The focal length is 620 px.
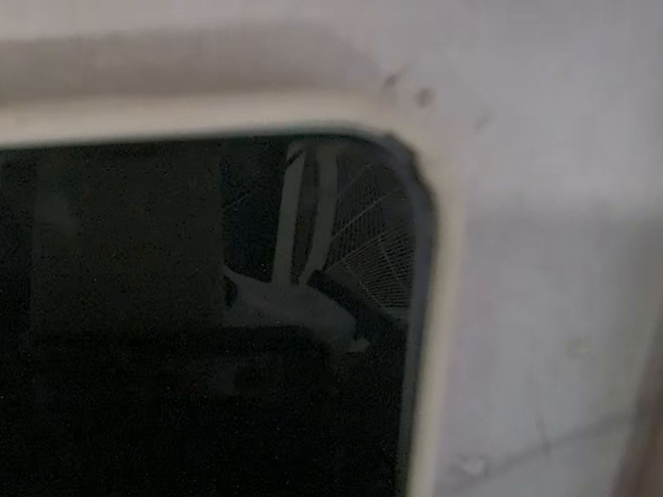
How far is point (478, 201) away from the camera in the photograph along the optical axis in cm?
8.3

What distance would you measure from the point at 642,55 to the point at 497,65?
0.02 metres

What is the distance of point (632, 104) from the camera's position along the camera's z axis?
86 millimetres

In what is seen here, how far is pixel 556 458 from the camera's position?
0.309 feet

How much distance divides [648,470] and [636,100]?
0.05 m

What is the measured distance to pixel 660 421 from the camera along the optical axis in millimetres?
96

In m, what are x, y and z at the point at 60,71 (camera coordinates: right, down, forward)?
(-0.030, -0.018, 0.066)

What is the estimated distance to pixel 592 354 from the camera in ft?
0.30

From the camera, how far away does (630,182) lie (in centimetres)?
8.8

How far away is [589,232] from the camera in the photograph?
8.8 centimetres

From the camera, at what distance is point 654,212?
0.294 ft

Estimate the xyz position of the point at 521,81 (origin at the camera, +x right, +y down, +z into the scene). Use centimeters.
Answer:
(1.9, -1.7, 8.2)

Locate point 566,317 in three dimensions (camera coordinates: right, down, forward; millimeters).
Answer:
(28, 9, 90)

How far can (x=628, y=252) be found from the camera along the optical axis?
9.0 centimetres
